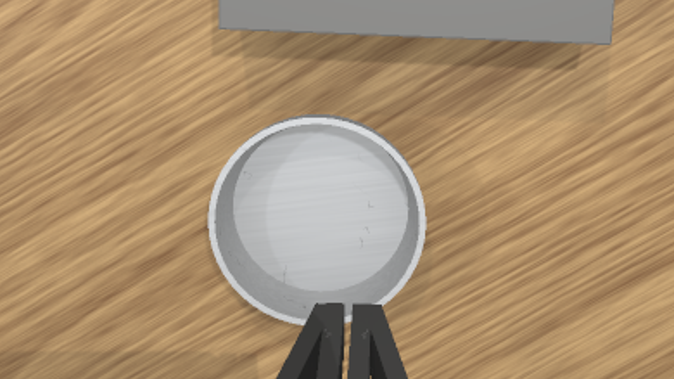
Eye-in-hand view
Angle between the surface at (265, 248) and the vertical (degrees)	90
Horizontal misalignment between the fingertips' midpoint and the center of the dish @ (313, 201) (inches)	1.7
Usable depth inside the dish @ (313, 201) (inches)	0.6
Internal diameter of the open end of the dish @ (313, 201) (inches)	2.4
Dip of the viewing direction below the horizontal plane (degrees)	74
